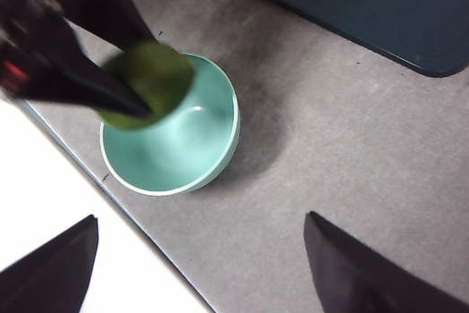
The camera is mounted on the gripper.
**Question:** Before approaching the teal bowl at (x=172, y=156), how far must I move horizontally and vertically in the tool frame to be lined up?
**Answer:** Go 26 millimeters to the left and 82 millimeters down.

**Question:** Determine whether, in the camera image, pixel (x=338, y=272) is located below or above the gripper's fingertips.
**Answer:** In the camera image, pixel (x=338, y=272) is below the gripper's fingertips.

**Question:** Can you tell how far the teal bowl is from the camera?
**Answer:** Close to 361 millimeters.

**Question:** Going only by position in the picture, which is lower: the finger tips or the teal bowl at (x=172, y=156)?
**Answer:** In the picture, the finger tips appear lower than the teal bowl at (x=172, y=156).

